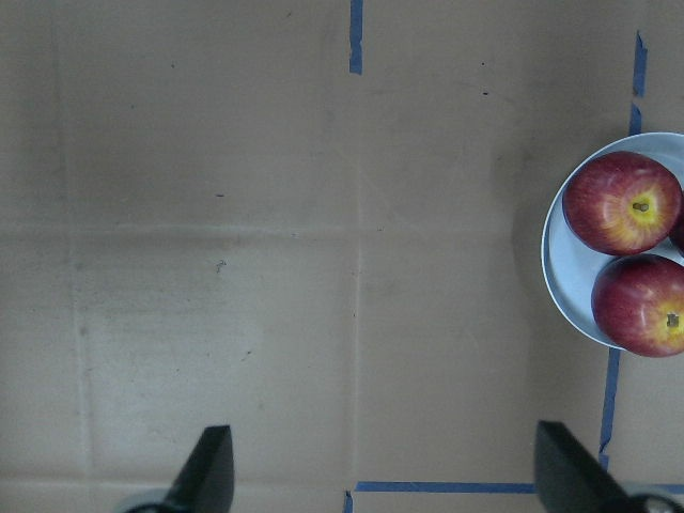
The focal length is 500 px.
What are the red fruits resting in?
A round, pale dish
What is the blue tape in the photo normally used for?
Masking or marking surfaces
Length of the straight line joining the spot at x=352, y=276 and the plate at x=561, y=289?
0.179 m
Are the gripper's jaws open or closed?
The gripper's jaws are open, with nothing between them.
Please compare the spot at x=607, y=196 and the spot at x=557, y=257 and say which is nearer to the camera.
The spot at x=607, y=196
